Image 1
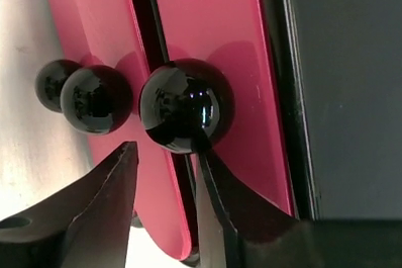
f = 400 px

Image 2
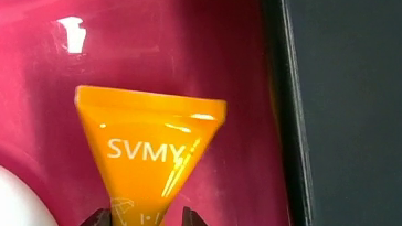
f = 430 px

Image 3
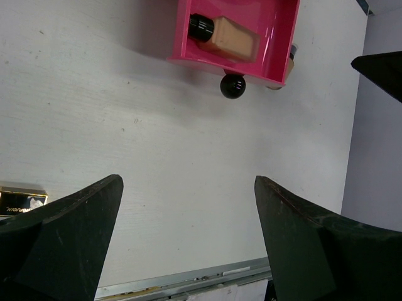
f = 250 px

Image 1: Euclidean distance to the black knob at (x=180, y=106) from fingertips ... 3.3 centimetres.
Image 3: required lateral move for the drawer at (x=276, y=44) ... Right.
